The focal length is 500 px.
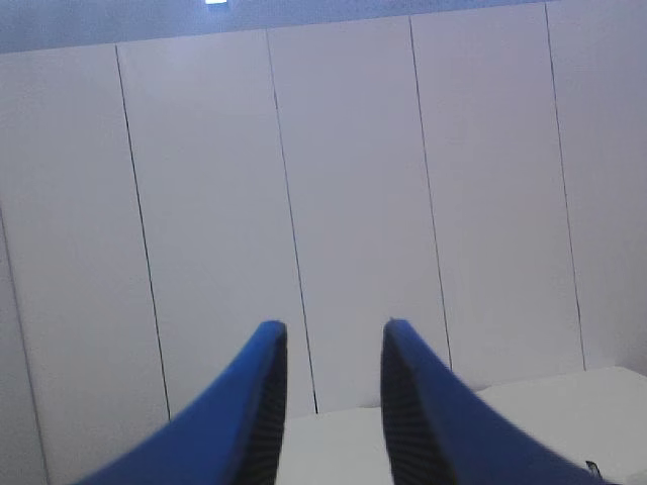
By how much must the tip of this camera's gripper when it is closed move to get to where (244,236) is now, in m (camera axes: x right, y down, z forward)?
(-0.212, -0.006, 1.179)

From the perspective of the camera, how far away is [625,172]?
1352 mm

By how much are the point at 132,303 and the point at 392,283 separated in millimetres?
683

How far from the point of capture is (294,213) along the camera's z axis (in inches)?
51.47

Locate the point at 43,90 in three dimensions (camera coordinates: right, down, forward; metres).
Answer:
(-0.721, -0.349, 1.293)

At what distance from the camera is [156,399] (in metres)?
1.316

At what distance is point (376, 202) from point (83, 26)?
36.63 inches

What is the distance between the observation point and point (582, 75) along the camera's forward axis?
135.8 cm

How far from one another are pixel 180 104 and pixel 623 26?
1214 millimetres

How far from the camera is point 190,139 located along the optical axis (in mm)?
1301

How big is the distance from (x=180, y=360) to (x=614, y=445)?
0.993 m

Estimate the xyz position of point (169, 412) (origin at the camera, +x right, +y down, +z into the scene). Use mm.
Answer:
(-407, 492, 1319)

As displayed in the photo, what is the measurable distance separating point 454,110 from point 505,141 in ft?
0.528

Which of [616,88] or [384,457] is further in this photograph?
[616,88]

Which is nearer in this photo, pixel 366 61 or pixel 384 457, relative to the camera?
pixel 384 457

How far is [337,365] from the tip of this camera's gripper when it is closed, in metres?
1.251

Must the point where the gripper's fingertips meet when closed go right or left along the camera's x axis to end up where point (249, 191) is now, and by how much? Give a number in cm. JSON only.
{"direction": "left", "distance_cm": 19.9}

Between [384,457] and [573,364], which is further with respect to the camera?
[573,364]

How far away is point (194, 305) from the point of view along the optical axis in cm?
129.6

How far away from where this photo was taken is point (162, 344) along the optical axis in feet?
4.285

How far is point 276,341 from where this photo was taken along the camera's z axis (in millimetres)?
106

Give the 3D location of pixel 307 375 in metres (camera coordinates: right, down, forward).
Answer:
(-0.043, 0.396, 1.321)

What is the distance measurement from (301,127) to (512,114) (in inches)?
22.23

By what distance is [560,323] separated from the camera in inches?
53.50

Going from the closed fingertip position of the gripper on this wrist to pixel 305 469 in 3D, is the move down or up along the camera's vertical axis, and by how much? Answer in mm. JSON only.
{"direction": "down", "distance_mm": 468}
